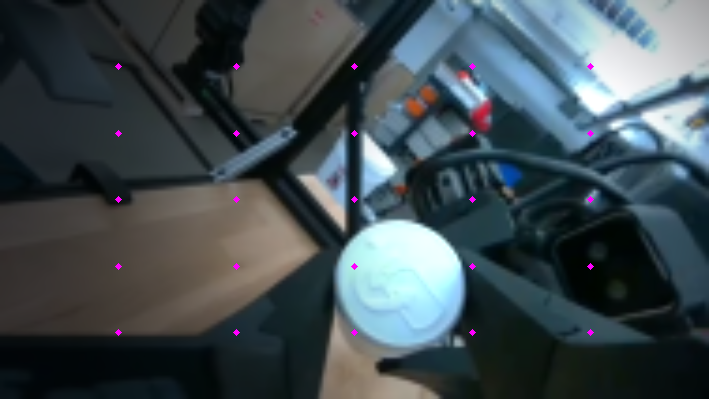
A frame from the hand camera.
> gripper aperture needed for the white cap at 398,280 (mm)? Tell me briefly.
The breadth of the white cap at 398,280 is about 33 mm.
